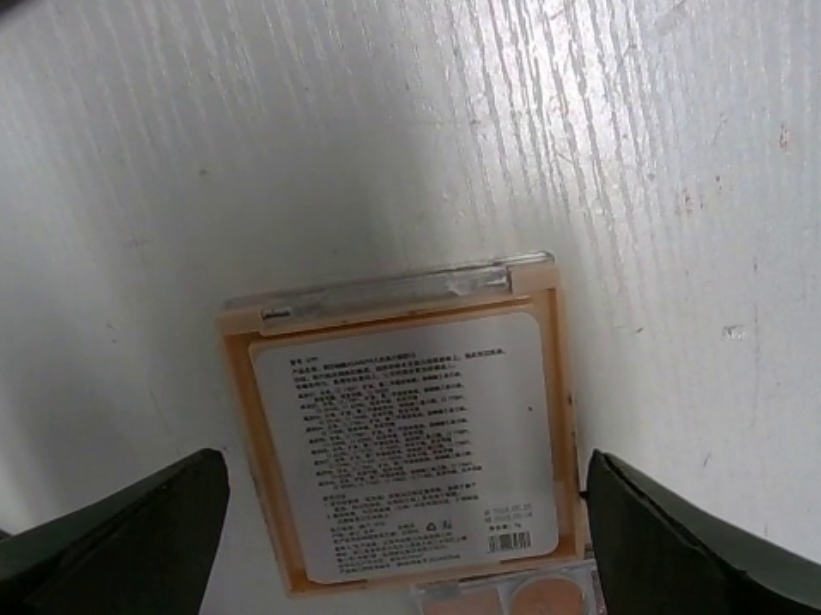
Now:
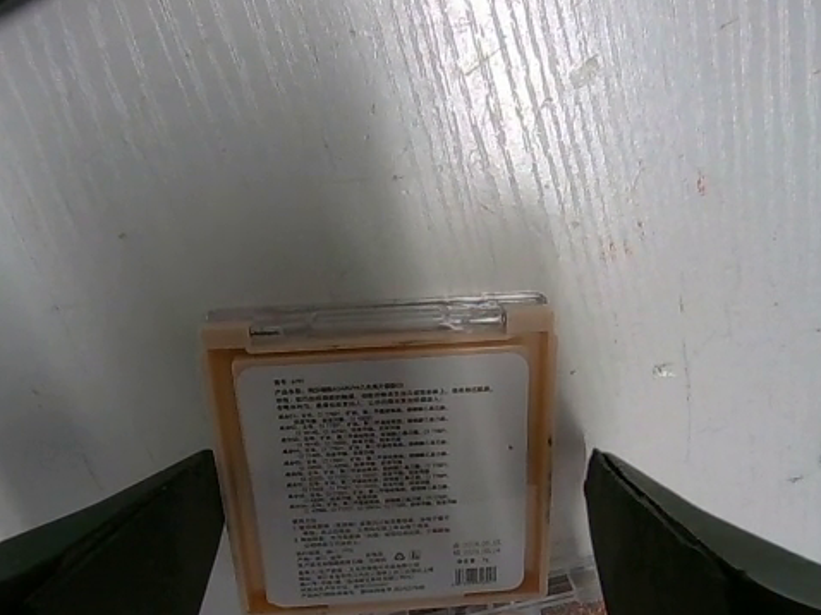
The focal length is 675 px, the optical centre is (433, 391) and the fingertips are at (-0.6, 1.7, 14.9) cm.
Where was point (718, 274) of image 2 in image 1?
[796, 233]
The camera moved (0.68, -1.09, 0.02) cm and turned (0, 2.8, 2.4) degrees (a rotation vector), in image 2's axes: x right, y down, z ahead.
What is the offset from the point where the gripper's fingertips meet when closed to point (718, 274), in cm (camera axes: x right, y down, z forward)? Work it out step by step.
In image 1: (796, 233)
Lens distortion: small
Without the rotation = (796, 233) rotated by (0, -2.8, -2.4) degrees = (748, 223)
Disparity in y = 223 - 274 = -51 px
Pixels from centre = 223 - 391 = -168 px
Depth = (focal length × move down - pixels from centre × move ahead) / disparity = (675 × (-1.09) - (-168) × 0.02) / (-51) = (-735.75 - (-3.36)) / (-51) = -732.39 / (-51) = 14.4 cm
Right of the camera = (x - centre x) × depth / focal length = (718 - 433) × 14.4 / 675 = 6.1 cm
Down from the camera = (y - centre y) × depth / focal length = (274 - 391) × 14.4 / 675 = -2.5 cm
From the fingertips = (right, down, depth) - fingertips = (6.1, -2.5, 14.4) - (-0.6, 1.7, 14.9) = (6.7, -4.2, -0.5) cm
Is that point where the fingertips would close? no
